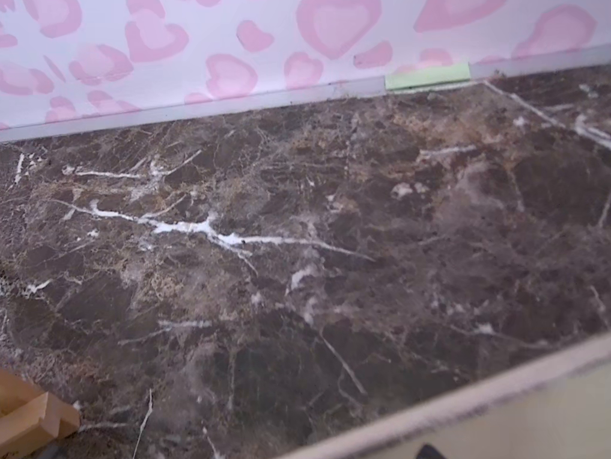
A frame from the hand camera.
depth from camera for pixel (x=416, y=131)
(Unit: centimetres) Number only.
Answer: 37.1
How far into the scene is pixel (x=500, y=130), counting from the camera in centimetres? Number only.
Answer: 36.2
Looking at this photo, what's the depth of pixel (x=351, y=238) in centimetres? Number only.
Answer: 34.0
Which one is deeper in the image, pixel (x=295, y=118) or pixel (x=406, y=291)?
Answer: pixel (x=295, y=118)
How far is pixel (x=138, y=73) from me, looking through this camera in centimetres? Number only.
Answer: 40.5
Compute the depth of pixel (x=364, y=98) in camera coordinates. (Unit: centimetres) Number only.
Answer: 39.2
Pixel (x=295, y=118) to pixel (x=500, y=130), how far in centimetres? Number only.
Answer: 17.4
